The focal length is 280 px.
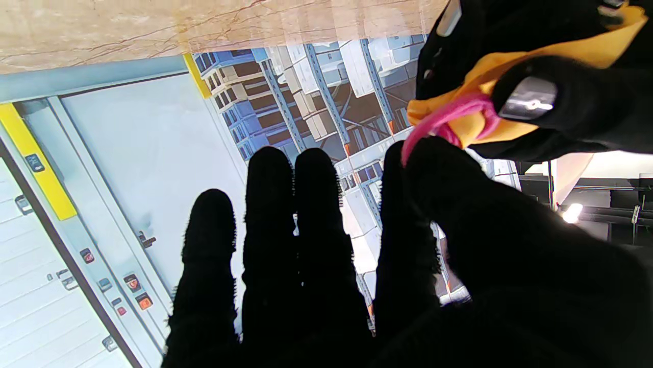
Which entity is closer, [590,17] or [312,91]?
[590,17]

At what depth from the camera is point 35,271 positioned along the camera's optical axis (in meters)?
0.312

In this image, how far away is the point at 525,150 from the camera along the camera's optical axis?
0.131 metres

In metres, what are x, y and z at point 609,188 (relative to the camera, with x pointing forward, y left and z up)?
(3.764, -3.898, -0.075)

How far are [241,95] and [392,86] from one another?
1.191 ft

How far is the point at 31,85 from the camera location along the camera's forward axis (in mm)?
312

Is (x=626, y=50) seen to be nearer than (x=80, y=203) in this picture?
Yes

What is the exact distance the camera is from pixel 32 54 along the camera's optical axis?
10.71 inches

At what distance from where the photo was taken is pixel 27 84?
30.9cm

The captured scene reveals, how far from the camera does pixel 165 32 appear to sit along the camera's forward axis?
0.311 meters

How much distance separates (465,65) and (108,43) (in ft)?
1.187

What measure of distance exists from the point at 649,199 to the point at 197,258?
523.3 cm

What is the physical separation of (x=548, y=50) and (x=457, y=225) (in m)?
0.083

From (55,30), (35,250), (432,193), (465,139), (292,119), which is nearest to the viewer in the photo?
(432,193)

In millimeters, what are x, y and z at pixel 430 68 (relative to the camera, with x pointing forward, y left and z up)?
(113, -42, 47)

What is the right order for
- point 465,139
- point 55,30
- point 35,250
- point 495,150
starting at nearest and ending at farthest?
point 465,139 → point 495,150 → point 55,30 → point 35,250

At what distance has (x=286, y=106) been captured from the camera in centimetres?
49.2

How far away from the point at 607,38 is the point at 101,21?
35.5cm

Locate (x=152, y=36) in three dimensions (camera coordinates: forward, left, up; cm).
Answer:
(31.2, 19.6, 16.6)

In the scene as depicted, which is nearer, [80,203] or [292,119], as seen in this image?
[80,203]

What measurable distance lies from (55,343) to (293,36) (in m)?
0.510

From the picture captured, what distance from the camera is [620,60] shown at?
99mm

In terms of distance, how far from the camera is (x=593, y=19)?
0.095 metres
